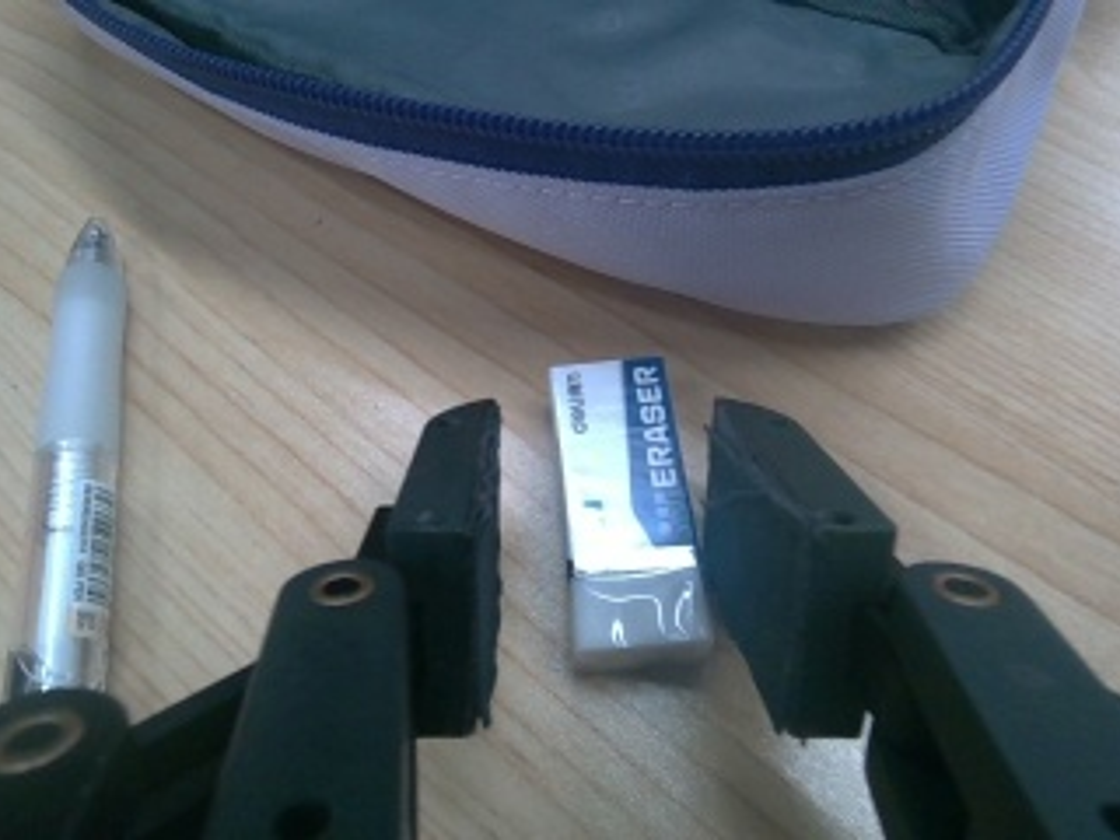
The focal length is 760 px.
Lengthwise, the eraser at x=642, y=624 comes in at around four centimetres.
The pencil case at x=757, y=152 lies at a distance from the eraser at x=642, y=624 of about six centimetres.
